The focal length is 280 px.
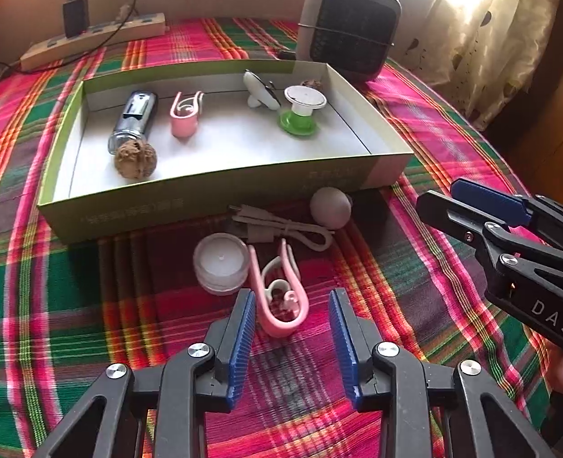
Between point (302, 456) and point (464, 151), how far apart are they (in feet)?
1.171

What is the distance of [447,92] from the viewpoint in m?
0.646

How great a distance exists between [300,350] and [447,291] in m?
0.111

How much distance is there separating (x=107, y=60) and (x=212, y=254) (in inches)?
13.09

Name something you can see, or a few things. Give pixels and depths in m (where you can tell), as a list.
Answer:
- lighter (133, 117): 0.168 m
- coiled cable (283, 226)
- green-based stand (300, 110): 0.208 m
- clear tub (220, 264)
- pale ball (330, 207): 0.159 m
- walnut (134, 160): 0.146 m

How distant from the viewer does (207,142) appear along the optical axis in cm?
19.7

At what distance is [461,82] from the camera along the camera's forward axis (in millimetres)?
620

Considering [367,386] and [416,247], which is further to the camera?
[416,247]

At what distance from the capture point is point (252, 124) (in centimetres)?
22.0

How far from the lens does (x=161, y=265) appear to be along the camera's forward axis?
139 mm

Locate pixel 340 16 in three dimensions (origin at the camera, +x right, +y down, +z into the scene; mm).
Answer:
(65, -241, 245)

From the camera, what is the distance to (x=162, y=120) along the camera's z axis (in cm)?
20.3

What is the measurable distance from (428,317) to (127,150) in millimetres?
210

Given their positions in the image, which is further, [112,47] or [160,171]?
[112,47]

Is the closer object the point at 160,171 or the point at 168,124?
the point at 160,171

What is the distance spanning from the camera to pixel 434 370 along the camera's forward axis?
0.069m

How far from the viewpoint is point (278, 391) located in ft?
0.377

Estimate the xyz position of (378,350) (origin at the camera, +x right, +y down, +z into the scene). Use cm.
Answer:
(2.9, 3.7, 7.6)
